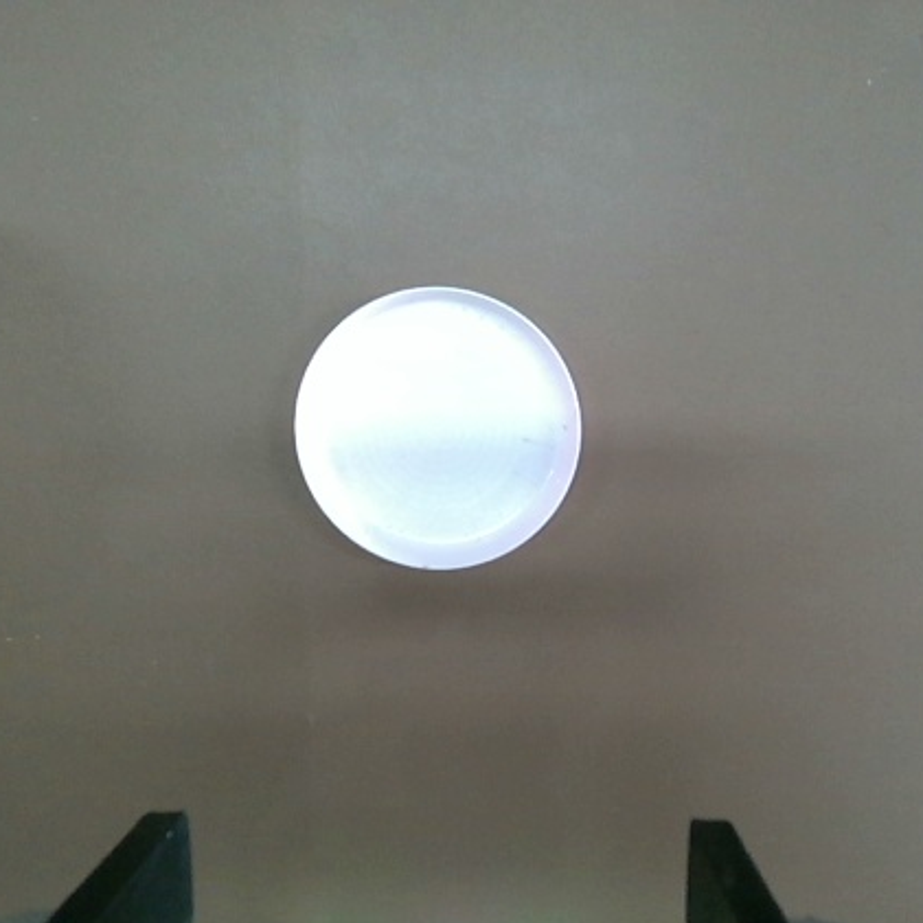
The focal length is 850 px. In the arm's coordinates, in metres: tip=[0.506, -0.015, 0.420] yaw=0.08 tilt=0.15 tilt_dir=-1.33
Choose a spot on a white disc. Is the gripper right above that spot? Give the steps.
White disc: pixel (437, 426)
Going straight down, the gripper lands at: (465, 458)
Offset right in the picture ≈ -0.018 m
Offset up in the picture ≈ 0.022 m
Picture right, in the arm's axes = (cos(yaw), sin(yaw)) = (cos(0.08), sin(0.08)) = (0.997, 0.080)
Picture up, in the arm's axes = (-sin(yaw), cos(yaw)) = (-0.080, 0.997)
Move = offset right * picture right + offset up * picture up = -0.018 * (0.997, 0.080) + 0.022 * (-0.080, 0.997) = (-0.020, 0.020) m
Goal = tip + move = (0.506, -0.015) + (-0.020, 0.020) = (0.486, 0.005) m
Length of the move = sqrt((-0.020)^2 + 0.020^2) = 0.028 m
Lined up (within 0.02 m)? 0.028 >= 0.02, so no
